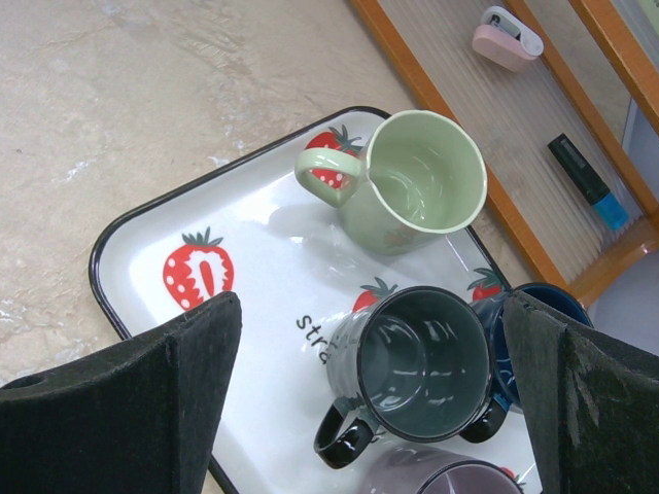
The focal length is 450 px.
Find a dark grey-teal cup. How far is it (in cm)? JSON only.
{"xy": [409, 347], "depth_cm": 34.2}
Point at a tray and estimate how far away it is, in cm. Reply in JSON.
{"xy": [276, 254], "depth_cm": 33.4}
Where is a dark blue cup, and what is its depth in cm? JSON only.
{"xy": [504, 400], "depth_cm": 28.7}
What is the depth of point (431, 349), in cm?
32.8
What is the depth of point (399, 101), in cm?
40.8
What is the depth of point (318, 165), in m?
0.28
